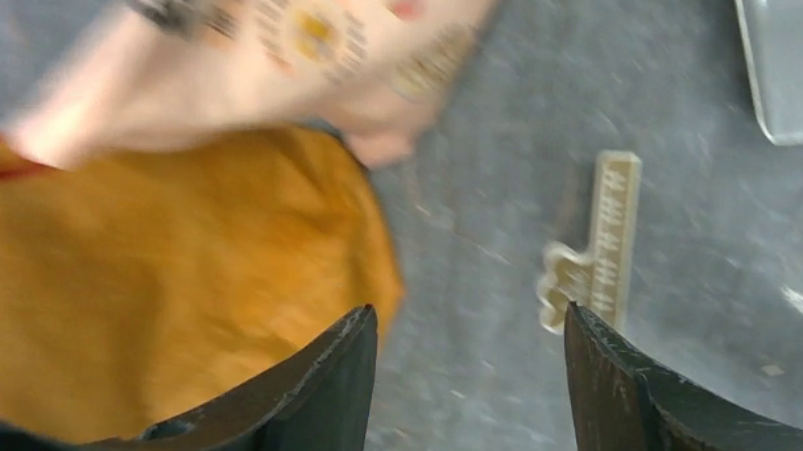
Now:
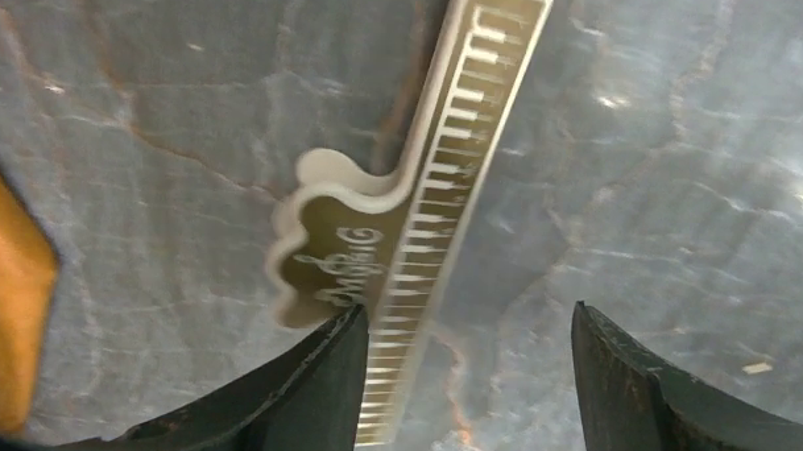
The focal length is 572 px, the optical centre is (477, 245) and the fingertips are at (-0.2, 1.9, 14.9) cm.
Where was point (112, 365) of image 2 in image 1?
[412, 352]
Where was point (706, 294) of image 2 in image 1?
[728, 317]
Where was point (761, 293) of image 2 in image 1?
[762, 317]
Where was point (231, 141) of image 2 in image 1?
[491, 232]
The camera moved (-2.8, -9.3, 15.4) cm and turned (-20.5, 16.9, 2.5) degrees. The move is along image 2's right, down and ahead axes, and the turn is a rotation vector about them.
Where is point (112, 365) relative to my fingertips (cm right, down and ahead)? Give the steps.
Same point in image 1: (412, 352)
Lens distortion: small
Without the rotation = (412, 352) rotated by (20.5, -16.9, -2.5) degrees = (229, 151)
Parallax in y = 151 - 365 = -214 px
Pixels from centre = 151 - 245 = -94 px
Depth = (focal length * move down - pixels from centre * move ahead) / parallax = (572 * (-9.3) - (-94) * 15.4) / (-214) = (-5319.6 - (-1447.6)) / (-214) = -3872 / (-214) = 18.1 cm
Right of the camera ≈ -11.7 cm
Down from the camera ≈ 3.9 cm
Offset = (right, down, depth) - fingertips = (-11.7, 3.9, 18.1) - (-0.2, 1.9, 14.9) = (-11.5, 2.0, 3.2) cm
Between the fingers? no
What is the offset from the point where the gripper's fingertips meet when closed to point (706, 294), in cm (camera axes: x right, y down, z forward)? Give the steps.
Same point in image 1: (728, 317)
Lens distortion: small
Without the rotation = (728, 317) rotated by (20.5, -16.9, -2.5) degrees = (545, 104)
Parallax in y = 104 - 294 = -190 px
Pixels from centre = 104 - 245 = -141 px
Depth = (focal length * move down - pixels from centre * move ahead) / parallax = (572 * (-9.3) - (-141) * 15.4) / (-190) = (-5319.6 - (-2171.4)) / (-190) = -3148.2 / (-190) = 16.6 cm
Right of the camera = (x - centre x) * depth / focal length = (706 - 477) * 16.6 / 572 = 6.6 cm
Down from the camera = (y - centre y) * depth / focal length = (294 - 245) * 16.6 / 572 = 1.4 cm
Offset = (right, down, depth) - fingertips = (6.6, 1.4, 16.6) - (-0.2, 1.9, 14.9) = (6.8, -0.5, 1.7) cm
Between the fingers? no
